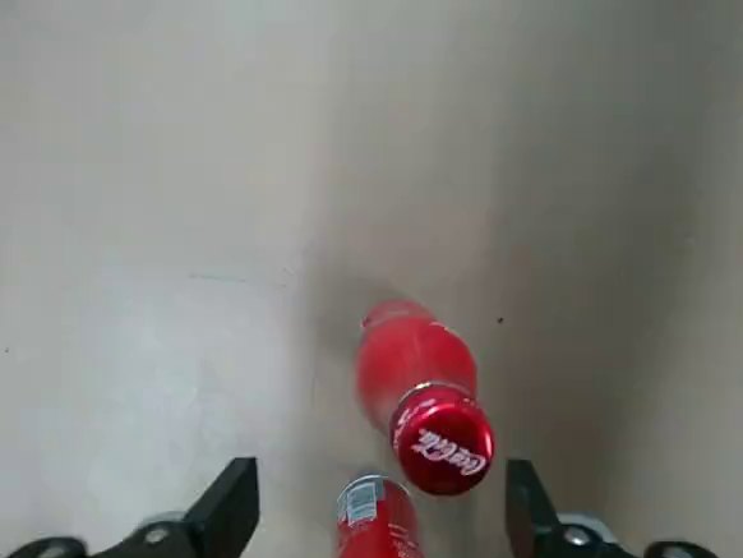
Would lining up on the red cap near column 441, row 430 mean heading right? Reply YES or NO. YES
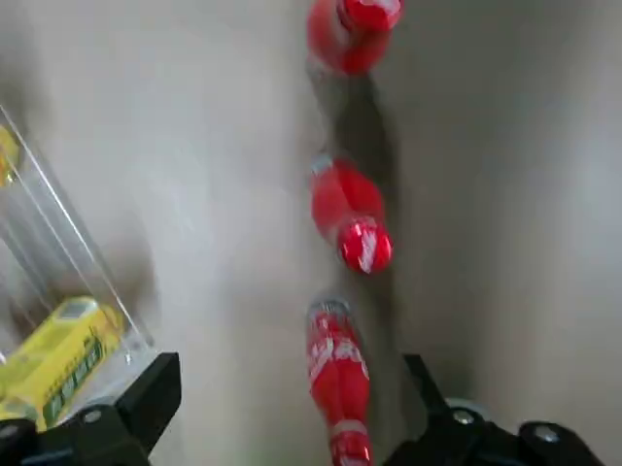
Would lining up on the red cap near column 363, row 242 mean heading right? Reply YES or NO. YES
